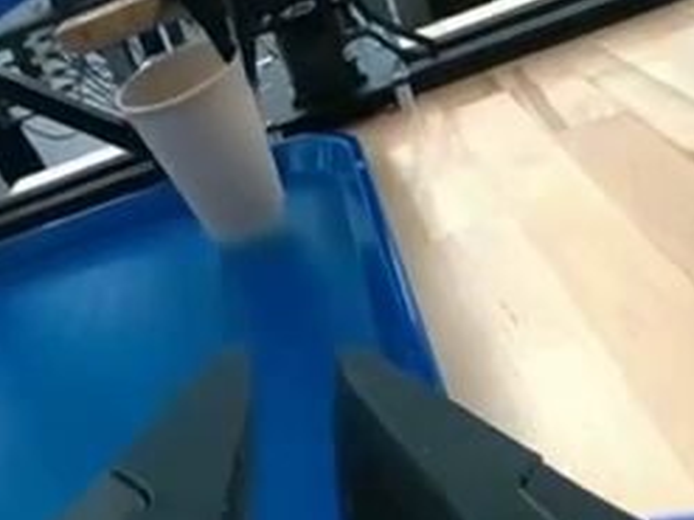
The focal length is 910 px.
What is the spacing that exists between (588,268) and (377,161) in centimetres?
22.2

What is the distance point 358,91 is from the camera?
0.72 m

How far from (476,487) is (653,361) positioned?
1.055 feet

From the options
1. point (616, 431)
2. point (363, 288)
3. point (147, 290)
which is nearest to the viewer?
point (616, 431)

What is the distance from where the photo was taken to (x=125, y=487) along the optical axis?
0.07m

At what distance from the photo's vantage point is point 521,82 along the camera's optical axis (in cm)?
67.2

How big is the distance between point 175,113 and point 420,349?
0.22 m

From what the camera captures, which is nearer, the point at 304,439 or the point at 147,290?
the point at 304,439

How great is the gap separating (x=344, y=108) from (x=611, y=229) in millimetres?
296

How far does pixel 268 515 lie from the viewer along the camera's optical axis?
35.7cm

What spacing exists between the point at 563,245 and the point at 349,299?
10.9 cm

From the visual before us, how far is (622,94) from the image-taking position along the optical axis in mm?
598

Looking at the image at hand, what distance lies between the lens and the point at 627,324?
0.40 metres

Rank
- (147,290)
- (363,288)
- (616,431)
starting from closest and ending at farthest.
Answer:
(616,431) → (363,288) → (147,290)

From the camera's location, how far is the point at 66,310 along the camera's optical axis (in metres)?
0.59

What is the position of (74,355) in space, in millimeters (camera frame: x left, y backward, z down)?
(164, -533, 57)

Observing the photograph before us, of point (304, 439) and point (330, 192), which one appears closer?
point (304, 439)

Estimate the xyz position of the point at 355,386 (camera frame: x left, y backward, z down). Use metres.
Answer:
(-0.001, -0.096, 0.013)

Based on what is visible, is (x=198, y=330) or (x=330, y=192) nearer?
(x=198, y=330)

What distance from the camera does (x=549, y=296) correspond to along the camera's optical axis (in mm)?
435

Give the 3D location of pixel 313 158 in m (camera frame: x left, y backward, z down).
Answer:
(0.025, -0.640, -0.071)

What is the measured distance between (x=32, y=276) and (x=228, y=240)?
17.6 centimetres

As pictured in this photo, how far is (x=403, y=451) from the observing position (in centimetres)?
8.2
